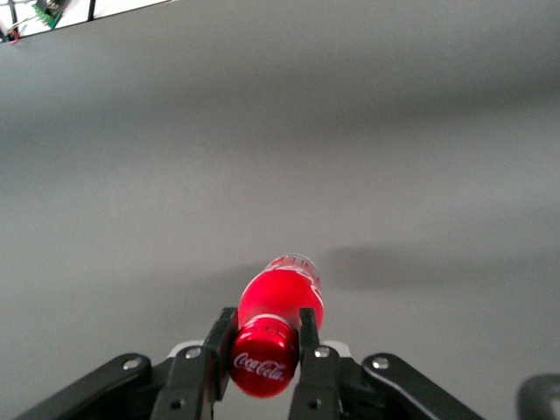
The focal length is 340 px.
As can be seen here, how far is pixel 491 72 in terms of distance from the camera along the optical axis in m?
0.378

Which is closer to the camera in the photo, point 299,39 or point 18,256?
point 299,39

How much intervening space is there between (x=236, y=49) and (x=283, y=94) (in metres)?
0.080

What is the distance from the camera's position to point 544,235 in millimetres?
383

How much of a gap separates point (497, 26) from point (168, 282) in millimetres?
490

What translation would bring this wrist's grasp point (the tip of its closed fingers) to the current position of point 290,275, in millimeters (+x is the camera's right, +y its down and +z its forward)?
(13, -19, 27)

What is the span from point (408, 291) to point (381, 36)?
301mm

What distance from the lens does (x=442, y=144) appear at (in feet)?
1.270

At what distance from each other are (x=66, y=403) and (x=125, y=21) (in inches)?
17.90

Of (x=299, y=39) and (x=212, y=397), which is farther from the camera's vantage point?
(x=299, y=39)

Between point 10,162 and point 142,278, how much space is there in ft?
0.760

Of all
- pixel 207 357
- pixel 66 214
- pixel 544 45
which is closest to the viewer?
pixel 207 357

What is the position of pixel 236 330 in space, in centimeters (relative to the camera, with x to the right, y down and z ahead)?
(-2.0, 5.1, 14.3)

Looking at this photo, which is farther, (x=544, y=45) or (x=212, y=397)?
(x=544, y=45)

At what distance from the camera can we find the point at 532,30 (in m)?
0.372

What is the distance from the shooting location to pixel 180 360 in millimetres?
106

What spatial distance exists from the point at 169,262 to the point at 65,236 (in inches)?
5.69

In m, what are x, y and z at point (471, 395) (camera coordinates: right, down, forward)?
(0.225, 0.222, 0.401)

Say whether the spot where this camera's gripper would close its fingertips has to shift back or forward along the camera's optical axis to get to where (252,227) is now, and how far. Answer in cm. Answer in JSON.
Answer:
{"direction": "forward", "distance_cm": 25.7}

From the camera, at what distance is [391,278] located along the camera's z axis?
40.1cm

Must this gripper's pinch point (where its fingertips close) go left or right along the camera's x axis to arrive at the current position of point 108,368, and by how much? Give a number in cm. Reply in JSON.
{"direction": "left", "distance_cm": 4.4}

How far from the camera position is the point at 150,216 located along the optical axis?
1.392 feet

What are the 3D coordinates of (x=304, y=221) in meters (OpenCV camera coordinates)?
(0.024, 0.014, 0.406)

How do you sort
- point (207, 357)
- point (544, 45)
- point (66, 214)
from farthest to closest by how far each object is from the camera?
1. point (66, 214)
2. point (544, 45)
3. point (207, 357)

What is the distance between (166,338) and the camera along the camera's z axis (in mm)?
431

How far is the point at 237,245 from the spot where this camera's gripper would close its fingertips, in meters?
0.265

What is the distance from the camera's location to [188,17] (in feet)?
1.331
